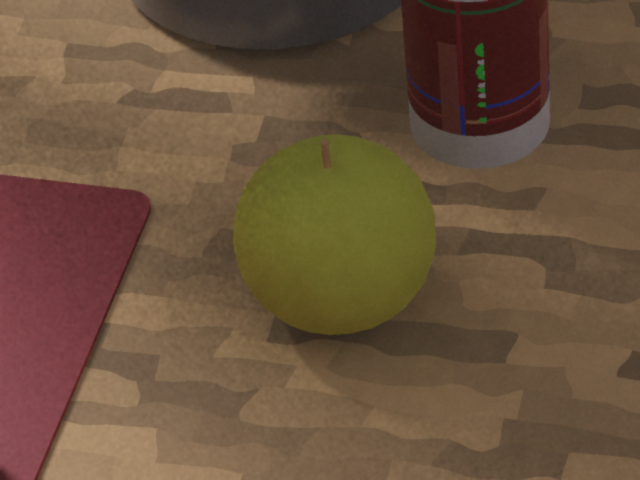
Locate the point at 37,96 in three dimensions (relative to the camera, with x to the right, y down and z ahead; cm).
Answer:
(-10.2, -5.2, 84.7)

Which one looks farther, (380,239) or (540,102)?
(540,102)

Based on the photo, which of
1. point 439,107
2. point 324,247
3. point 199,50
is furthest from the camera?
point 199,50

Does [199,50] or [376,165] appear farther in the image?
[199,50]

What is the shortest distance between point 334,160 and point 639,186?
0.122m

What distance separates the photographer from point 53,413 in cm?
73.5

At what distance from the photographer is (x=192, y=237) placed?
0.789 m

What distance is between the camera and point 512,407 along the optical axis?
0.724 meters

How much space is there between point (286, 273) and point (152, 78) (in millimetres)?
157

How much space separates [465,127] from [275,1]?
0.301 feet

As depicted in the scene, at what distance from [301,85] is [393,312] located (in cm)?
13.6

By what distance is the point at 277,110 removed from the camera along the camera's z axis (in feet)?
2.728

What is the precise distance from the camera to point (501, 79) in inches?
30.51

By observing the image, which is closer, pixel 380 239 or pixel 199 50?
pixel 380 239

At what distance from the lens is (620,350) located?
2.420 feet

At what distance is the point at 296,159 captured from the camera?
0.727 m

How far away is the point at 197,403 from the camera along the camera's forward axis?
0.736m

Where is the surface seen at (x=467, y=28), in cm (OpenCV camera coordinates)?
(4.8, -6.8, 75.9)

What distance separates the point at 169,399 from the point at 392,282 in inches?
3.18

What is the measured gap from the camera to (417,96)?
0.795 m

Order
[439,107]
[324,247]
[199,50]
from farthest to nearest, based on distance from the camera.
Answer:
1. [199,50]
2. [439,107]
3. [324,247]

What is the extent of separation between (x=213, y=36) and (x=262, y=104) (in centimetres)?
3.5

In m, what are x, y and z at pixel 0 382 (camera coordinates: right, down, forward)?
(-0.101, 0.045, 0.746)
